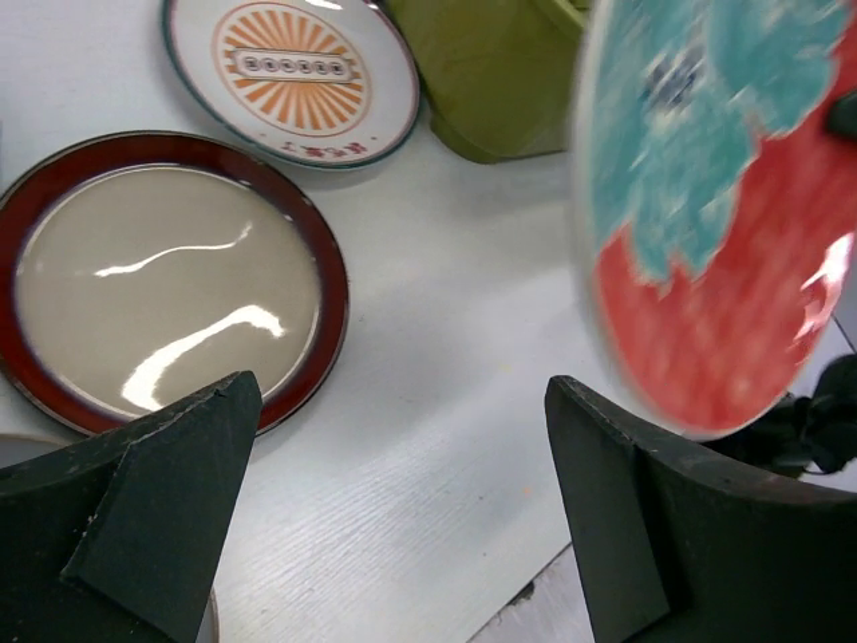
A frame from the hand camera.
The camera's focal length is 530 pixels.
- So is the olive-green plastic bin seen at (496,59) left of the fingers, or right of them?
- Right
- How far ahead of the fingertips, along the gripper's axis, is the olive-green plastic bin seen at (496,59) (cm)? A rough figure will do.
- Roughly 30cm
